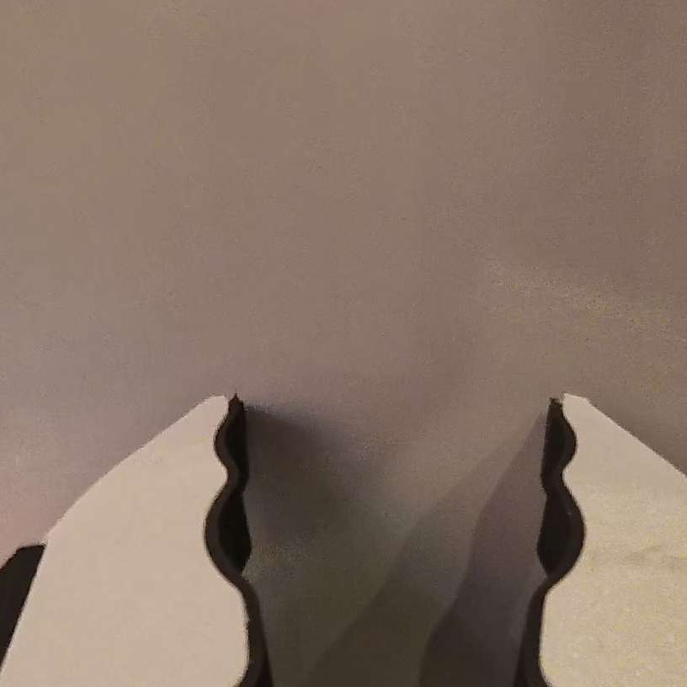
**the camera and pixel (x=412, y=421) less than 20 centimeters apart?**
yes

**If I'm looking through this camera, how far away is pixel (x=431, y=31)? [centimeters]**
Its depth is about 17 centimeters.

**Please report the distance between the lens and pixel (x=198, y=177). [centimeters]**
Around 16 centimeters.

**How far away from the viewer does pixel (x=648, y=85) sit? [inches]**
Estimated at 6 inches.

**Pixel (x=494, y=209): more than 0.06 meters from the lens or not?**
yes

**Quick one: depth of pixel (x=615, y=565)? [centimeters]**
Pixel (x=615, y=565) sits about 8 centimeters away.

